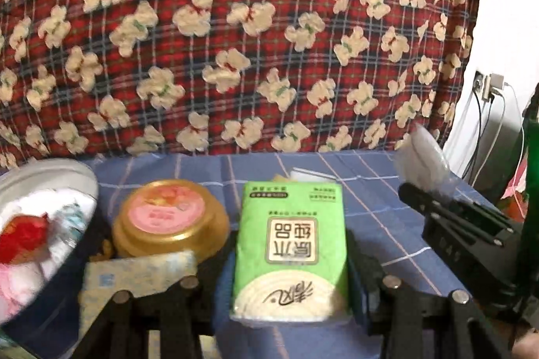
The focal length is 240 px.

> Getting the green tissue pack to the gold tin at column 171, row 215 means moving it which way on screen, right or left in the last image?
left
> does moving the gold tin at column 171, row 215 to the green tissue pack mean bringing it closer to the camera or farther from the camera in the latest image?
closer
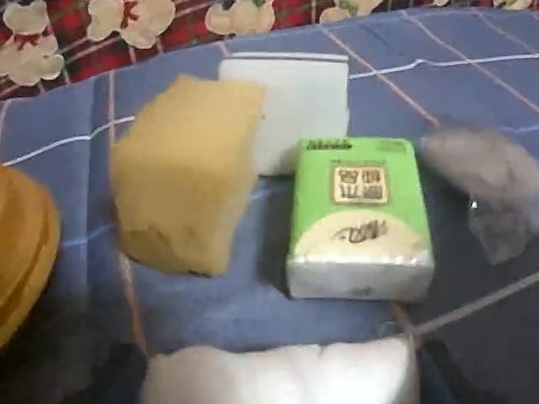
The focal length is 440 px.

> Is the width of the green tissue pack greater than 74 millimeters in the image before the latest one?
nope
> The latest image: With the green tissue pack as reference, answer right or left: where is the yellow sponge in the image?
left
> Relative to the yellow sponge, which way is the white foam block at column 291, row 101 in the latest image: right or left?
right
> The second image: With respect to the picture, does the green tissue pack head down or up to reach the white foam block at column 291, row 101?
up
